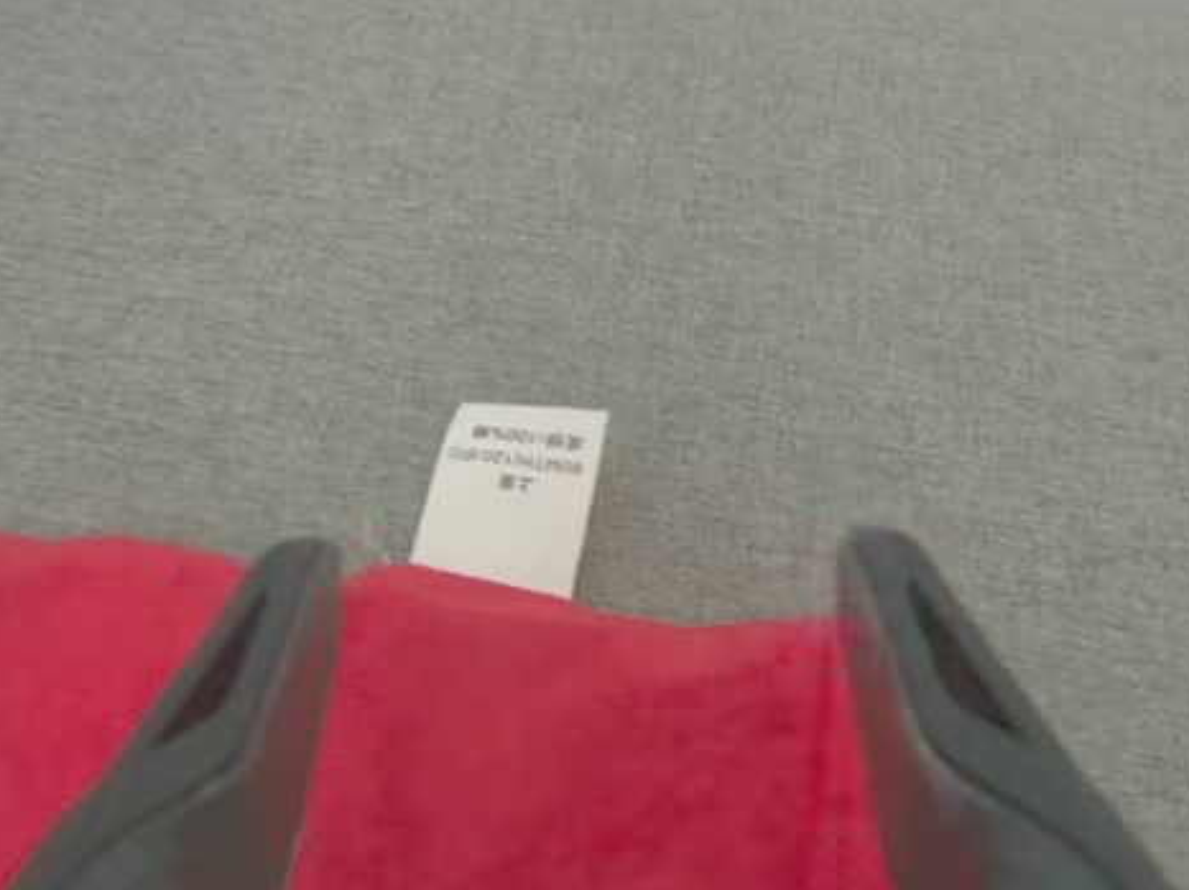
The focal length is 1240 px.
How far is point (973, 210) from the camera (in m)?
0.25
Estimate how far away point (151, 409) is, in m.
0.21
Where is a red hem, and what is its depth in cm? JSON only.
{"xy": [585, 847], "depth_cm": 17.3}
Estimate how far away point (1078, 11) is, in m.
0.30
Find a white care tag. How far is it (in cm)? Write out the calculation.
Location: (514, 498)
Edges: (432, 470), (594, 507)
Span in the image = √((594 − 432)² + (507 − 470)²) = 166 px
Actual span ≈ 2.7 cm
Depth = focal length × actual span / span in the image = 1240 × 2.7 / 166 = 20.2 cm
